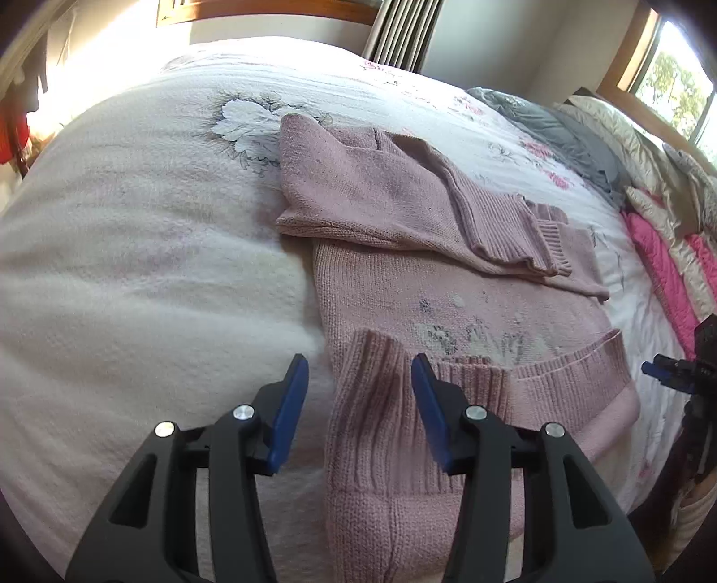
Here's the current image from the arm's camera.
[request] What is the depth value of the spot at (494,150)?
Options: 138 mm | 257 mm | 480 mm
[reply] 480 mm
[request] Could you tell me how far apart the spot at (272,89) and the spot at (201,184) really are?
Options: 1191 mm | 247 mm | 2614 mm | 542 mm
[reply] 247 mm
[request] In this picture, how far from the camera is the spot at (272,89)?
Options: 442 mm | 306 mm
[reply] 306 mm
[request] Estimate how far from the lens the spot at (572,372) is.
Options: 211 mm | 450 mm
[reply] 211 mm
[request] How far away does the spot at (316,484) sit from the point where this was shot?
Options: 190 mm | 33 mm | 106 mm | 59 mm
[reply] 106 mm
[request] Could you check which is nearer to the camera, the spot at (233,245) or the spot at (433,199)?
Options: the spot at (433,199) | the spot at (233,245)
[reply] the spot at (233,245)
